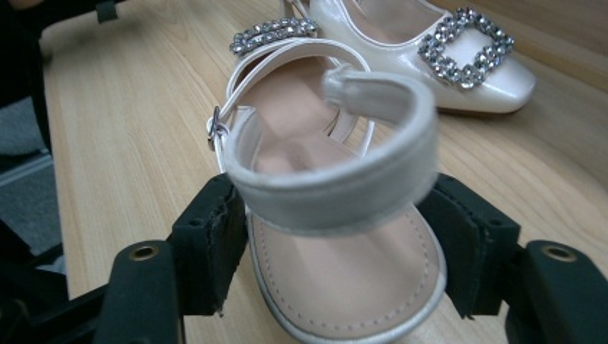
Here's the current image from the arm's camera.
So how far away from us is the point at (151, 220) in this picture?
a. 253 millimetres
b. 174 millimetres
b.
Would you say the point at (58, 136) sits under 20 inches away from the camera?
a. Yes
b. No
a.
